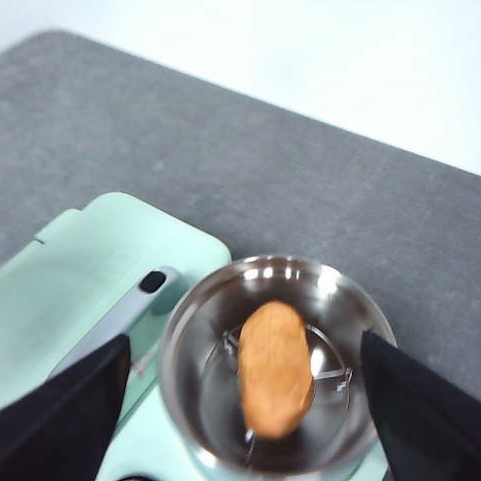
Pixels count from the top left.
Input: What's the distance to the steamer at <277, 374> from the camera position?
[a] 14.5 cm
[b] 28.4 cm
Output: b
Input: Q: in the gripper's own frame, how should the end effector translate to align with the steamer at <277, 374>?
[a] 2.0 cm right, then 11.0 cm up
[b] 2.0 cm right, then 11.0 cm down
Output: b
